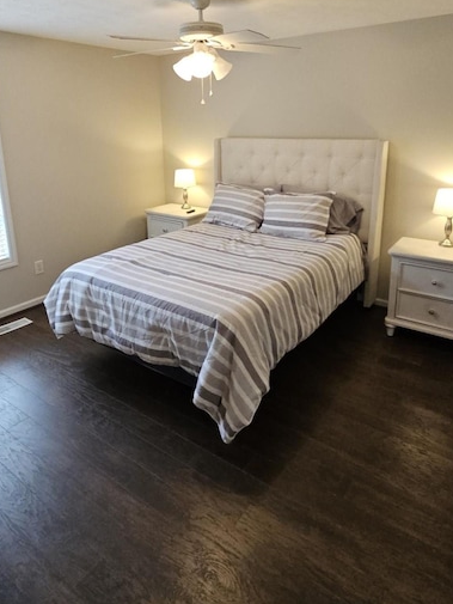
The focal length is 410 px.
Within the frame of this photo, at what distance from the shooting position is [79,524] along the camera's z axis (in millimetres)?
1902

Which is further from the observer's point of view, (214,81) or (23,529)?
(214,81)

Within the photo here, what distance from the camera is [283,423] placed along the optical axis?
8.00ft

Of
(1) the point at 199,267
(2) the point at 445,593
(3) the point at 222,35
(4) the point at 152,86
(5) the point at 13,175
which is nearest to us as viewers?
(2) the point at 445,593

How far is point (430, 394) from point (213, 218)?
2215mm

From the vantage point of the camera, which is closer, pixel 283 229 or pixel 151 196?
pixel 283 229

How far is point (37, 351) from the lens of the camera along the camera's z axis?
3.13 m

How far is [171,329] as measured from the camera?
7.53 ft

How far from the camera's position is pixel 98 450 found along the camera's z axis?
7.41 feet

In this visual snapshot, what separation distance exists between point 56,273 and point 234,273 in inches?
84.7

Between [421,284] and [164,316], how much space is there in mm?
1902

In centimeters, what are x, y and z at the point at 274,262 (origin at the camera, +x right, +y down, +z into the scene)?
(33, -30, 283)

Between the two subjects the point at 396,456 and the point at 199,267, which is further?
the point at 199,267

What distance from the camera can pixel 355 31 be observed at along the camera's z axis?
3.05 metres

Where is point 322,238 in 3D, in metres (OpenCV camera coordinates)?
(0.77, -0.54, 3.27)

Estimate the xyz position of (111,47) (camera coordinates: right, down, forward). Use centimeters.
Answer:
(-114, -252, 364)

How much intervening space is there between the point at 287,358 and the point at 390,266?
128 cm

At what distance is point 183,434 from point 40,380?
1.09m

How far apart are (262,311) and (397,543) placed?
111 centimetres

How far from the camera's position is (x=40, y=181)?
3.56 m

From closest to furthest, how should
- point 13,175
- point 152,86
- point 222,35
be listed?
point 222,35 → point 13,175 → point 152,86

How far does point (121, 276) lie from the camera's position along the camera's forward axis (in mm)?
2588

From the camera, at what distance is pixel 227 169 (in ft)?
13.3
